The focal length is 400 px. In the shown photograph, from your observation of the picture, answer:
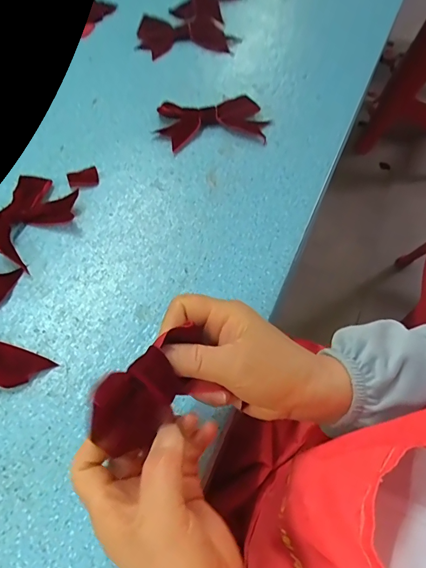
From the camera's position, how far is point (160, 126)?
0.497m

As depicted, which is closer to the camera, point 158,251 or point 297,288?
point 158,251

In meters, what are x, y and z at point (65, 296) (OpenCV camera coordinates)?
(-0.141, 0.012, 0.371)

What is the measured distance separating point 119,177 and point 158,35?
0.259 m

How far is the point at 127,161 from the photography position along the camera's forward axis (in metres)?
0.465

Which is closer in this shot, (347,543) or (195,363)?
(347,543)

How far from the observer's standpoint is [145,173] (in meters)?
0.457

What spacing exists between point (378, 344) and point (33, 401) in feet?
0.911

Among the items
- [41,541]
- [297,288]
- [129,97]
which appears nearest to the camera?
[41,541]

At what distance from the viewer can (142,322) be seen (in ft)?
1.199

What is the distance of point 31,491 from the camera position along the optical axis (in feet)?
0.956

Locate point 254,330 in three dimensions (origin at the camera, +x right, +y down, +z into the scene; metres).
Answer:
(0.027, 0.031, 0.262)

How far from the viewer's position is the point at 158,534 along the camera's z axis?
195 millimetres

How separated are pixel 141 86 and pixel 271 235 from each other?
0.287m

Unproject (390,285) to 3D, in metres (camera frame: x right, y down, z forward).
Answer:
(0.552, 0.005, 1.262)

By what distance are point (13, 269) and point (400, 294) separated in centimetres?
112.0

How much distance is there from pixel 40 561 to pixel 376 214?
141.1 centimetres

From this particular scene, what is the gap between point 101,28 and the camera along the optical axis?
0.587 m

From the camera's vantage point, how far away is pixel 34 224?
40.8 centimetres

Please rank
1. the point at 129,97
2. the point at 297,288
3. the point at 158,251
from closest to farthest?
the point at 158,251, the point at 129,97, the point at 297,288

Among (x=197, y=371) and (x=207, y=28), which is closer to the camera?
(x=197, y=371)

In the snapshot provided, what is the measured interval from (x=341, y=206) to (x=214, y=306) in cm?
124.6

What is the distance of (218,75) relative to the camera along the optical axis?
1.794 ft
